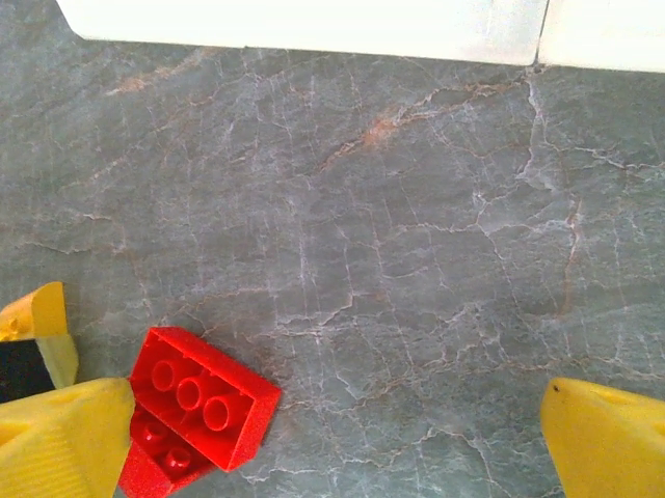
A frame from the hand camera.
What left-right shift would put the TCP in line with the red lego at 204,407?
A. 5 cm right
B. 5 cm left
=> B
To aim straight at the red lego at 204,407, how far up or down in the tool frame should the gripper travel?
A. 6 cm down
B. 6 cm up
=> A
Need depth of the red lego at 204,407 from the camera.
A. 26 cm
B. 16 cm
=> B
